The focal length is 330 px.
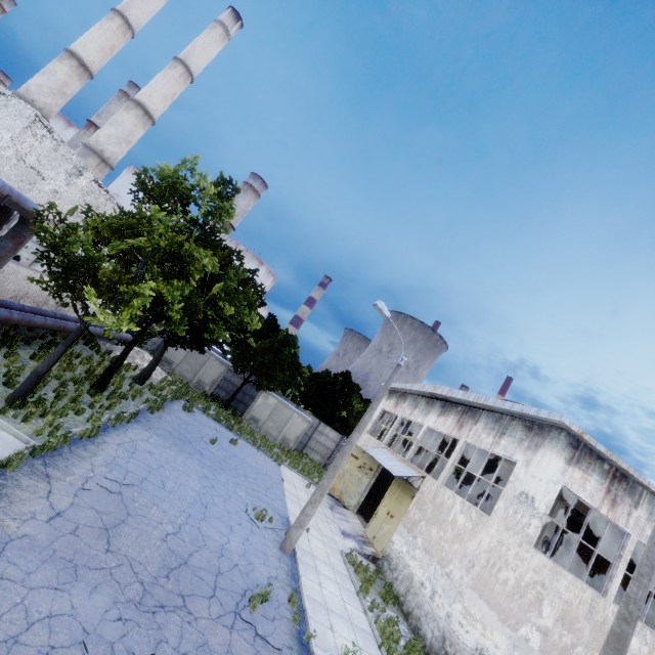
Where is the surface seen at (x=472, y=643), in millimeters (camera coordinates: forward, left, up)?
(11367, -5026, -10959)

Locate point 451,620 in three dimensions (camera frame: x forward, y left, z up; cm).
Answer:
(1201, -456, -1075)

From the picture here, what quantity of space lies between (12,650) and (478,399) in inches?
709

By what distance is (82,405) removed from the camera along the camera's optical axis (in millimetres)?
12875

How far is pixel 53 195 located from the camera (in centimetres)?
1409

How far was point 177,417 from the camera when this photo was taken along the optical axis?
1903cm

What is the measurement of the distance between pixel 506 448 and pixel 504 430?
1030 mm

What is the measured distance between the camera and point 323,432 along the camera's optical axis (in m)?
33.9

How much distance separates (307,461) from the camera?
31891 mm

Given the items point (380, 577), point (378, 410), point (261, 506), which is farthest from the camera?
point (378, 410)

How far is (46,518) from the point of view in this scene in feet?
23.3

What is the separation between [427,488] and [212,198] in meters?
17.3

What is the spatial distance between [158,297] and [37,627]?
9.11 meters

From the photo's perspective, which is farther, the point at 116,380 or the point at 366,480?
the point at 366,480

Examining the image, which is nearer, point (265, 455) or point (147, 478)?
point (147, 478)

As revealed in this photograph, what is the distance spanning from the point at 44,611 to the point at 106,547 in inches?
80.2

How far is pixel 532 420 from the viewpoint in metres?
14.4

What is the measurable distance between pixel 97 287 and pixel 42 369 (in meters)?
3.21

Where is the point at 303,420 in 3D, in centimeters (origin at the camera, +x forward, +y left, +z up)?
(2994, 220, -847)

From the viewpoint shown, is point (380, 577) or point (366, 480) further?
point (366, 480)

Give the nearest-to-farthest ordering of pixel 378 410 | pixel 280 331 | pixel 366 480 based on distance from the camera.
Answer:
1. pixel 366 480
2. pixel 378 410
3. pixel 280 331

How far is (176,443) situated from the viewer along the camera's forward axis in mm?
15367

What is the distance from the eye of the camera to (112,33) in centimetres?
3128
